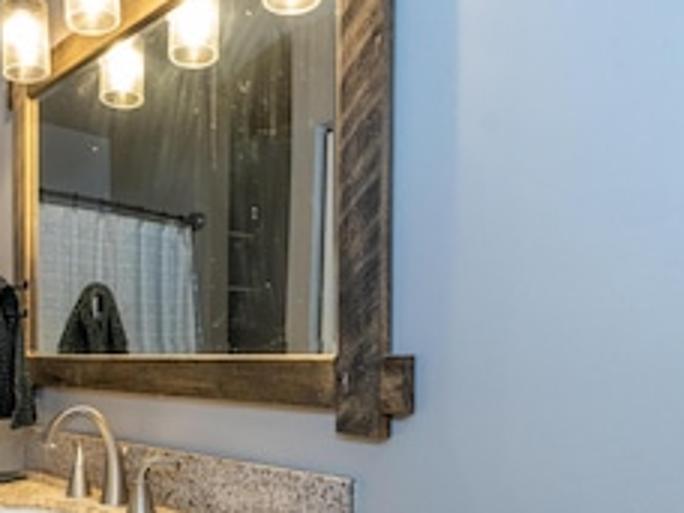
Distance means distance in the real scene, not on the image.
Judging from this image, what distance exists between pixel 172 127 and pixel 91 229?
0.28 metres

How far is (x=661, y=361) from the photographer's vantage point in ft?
2.48

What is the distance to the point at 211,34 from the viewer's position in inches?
47.2

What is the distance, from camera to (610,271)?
79cm

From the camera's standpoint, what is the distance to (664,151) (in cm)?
78

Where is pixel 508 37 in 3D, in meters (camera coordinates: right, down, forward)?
(0.16, -0.22, 0.89)

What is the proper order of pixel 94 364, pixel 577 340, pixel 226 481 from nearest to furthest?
pixel 577 340
pixel 226 481
pixel 94 364

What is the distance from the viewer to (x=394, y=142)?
95cm

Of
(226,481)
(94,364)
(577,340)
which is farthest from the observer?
(94,364)

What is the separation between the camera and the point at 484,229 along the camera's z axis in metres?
0.87

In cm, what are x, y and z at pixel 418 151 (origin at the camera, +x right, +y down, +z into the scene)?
(7, -11, 93)

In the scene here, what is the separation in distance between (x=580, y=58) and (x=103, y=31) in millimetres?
790

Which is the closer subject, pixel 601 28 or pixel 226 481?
pixel 601 28

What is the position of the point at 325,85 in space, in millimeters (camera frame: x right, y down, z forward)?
(-37, -218, 1033)

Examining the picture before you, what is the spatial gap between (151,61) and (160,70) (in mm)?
33

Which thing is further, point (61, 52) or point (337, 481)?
point (61, 52)

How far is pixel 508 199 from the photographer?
33.8 inches

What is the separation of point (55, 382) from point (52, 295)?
18 centimetres

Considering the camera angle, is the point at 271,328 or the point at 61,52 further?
the point at 61,52

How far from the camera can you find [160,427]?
1.20 m

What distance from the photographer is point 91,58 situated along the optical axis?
139cm

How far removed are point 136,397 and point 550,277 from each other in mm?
742

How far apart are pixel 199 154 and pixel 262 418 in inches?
17.6
